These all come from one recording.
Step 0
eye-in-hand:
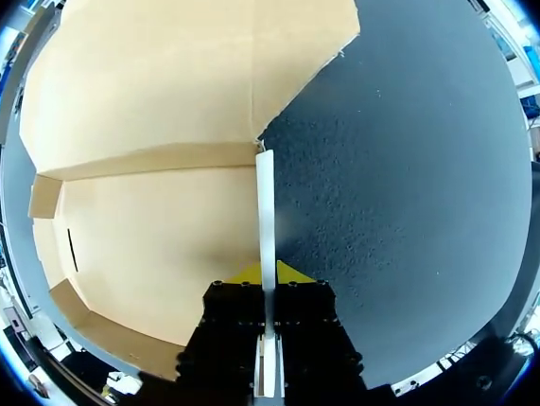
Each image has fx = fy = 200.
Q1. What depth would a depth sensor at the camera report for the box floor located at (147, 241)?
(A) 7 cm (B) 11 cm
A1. (B) 11 cm

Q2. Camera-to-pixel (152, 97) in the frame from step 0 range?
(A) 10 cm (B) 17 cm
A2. (A) 10 cm

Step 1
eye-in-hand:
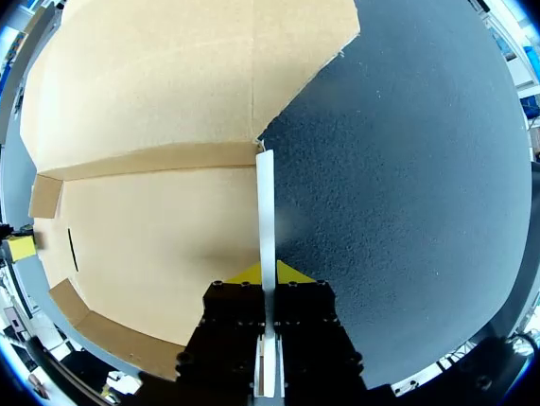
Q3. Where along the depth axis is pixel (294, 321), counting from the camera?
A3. 6 cm.

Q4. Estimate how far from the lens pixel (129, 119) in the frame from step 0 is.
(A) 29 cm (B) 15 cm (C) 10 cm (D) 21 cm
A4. (C) 10 cm

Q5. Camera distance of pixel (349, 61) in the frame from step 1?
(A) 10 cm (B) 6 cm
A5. (A) 10 cm

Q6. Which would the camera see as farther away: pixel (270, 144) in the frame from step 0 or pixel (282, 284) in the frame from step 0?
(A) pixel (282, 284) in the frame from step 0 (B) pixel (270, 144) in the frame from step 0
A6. (B) pixel (270, 144) in the frame from step 0

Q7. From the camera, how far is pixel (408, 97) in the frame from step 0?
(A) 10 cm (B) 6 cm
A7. (A) 10 cm

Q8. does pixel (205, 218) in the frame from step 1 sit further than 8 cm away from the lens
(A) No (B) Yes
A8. (B) Yes

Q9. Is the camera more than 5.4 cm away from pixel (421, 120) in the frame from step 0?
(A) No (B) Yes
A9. (B) Yes

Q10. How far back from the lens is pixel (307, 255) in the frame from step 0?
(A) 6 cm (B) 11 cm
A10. (B) 11 cm

